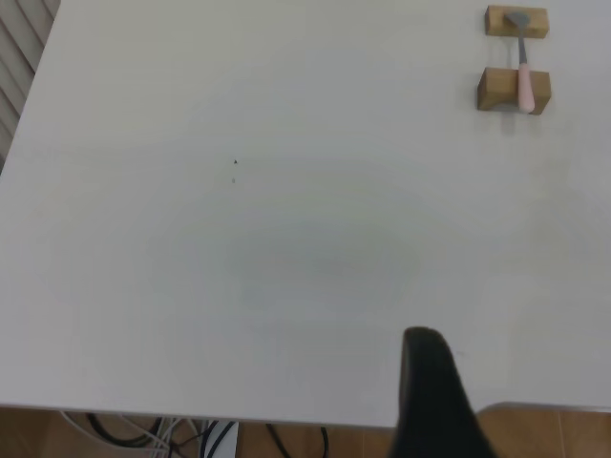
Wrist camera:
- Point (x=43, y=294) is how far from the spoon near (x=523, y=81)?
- Somewhere around 19.0in.
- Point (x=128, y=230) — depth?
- Roughly 21.4in from the viewpoint.
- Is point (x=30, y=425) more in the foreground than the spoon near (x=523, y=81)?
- No.
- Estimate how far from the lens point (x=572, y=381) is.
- The depth is 18.7in.
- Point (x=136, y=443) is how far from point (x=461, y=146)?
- 40.1in or so.
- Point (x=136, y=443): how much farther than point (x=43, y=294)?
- By about 29.6in.
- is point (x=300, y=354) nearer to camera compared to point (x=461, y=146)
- Yes.
